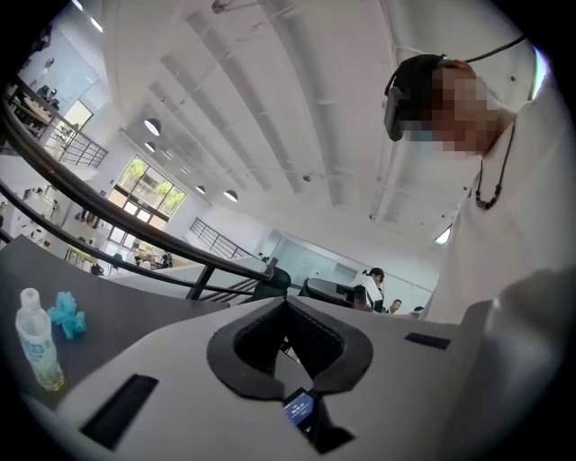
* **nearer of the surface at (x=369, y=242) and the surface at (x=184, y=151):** the surface at (x=369, y=242)
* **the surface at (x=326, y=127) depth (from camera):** 6.8 ft
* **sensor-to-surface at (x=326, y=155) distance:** 8.3 ft
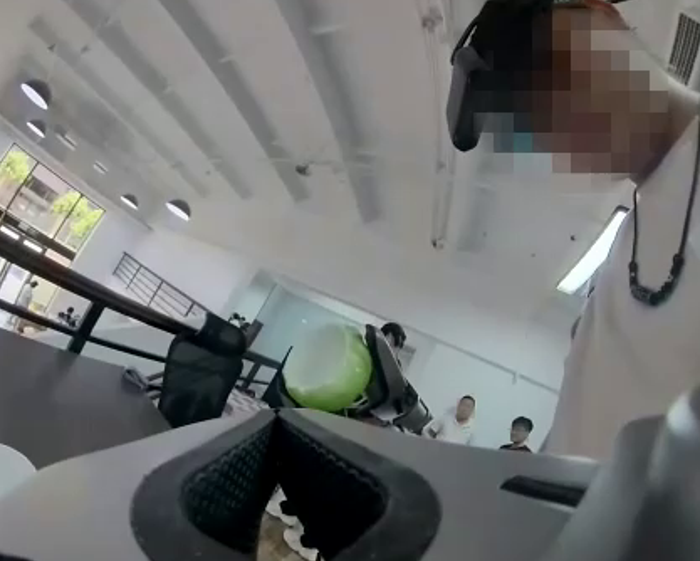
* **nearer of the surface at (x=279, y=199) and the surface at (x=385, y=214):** the surface at (x=385, y=214)
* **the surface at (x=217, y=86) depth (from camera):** 8.5 ft
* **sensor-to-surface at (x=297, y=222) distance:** 15.2 ft
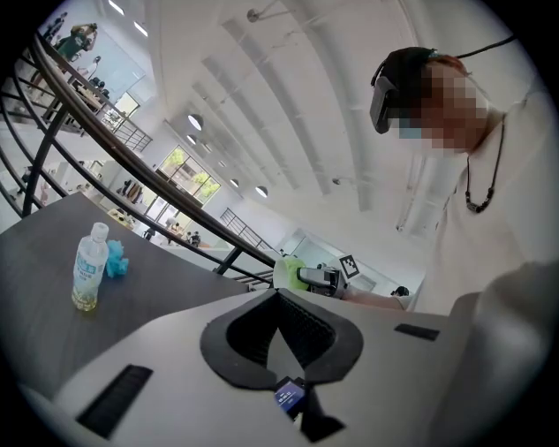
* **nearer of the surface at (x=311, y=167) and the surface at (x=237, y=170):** the surface at (x=311, y=167)
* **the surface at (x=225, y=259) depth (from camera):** 3.0 ft
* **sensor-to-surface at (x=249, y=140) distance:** 14.1 ft
